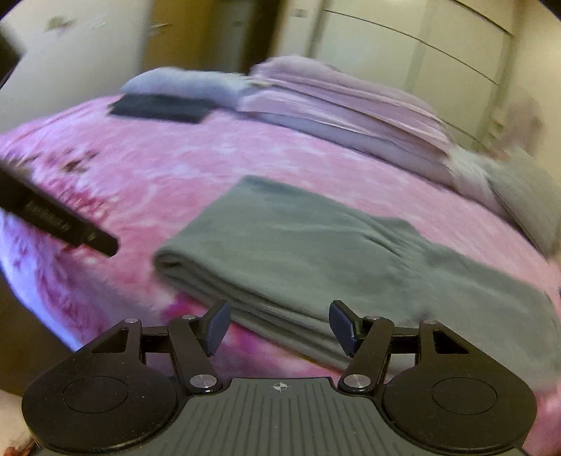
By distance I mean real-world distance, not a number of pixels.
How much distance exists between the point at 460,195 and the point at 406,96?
0.400 m

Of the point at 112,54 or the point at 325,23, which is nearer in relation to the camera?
the point at 112,54

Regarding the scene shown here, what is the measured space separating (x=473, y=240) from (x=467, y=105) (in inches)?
77.60

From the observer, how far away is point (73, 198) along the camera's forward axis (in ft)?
0.936

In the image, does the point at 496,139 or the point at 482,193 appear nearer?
the point at 482,193

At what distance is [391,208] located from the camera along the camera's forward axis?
1.746 feet

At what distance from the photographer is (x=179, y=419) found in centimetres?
4.2

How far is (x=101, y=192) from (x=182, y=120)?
456mm

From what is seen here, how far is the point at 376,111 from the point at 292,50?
1.736m

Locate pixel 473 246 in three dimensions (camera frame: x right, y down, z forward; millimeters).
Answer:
(447, 10, 500)

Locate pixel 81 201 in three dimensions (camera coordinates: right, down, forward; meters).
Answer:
(-0.290, -0.058, 0.288)

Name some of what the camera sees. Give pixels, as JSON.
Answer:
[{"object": "pants", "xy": [315, 253]}]

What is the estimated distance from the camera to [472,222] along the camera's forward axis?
62.2 cm

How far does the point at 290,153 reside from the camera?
635 millimetres

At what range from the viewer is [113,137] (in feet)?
1.610

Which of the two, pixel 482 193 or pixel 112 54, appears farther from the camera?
pixel 112 54

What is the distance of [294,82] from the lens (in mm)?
743

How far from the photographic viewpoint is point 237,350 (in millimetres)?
200
